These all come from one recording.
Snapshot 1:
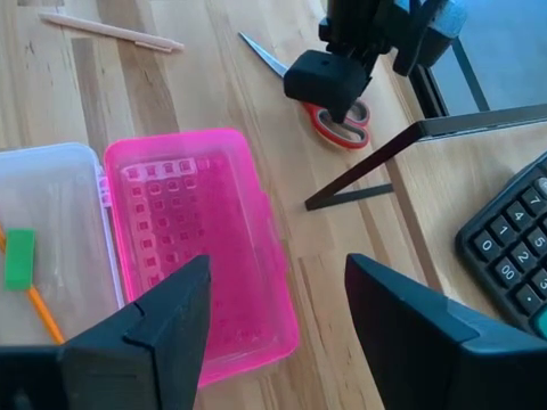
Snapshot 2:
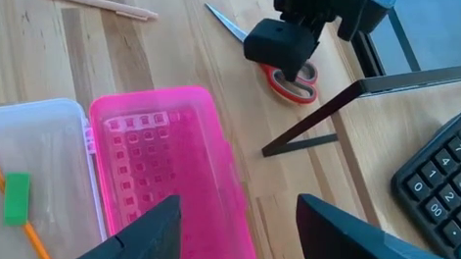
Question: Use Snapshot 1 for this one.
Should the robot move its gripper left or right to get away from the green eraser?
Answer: Right

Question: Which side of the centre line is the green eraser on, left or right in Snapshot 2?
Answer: Left

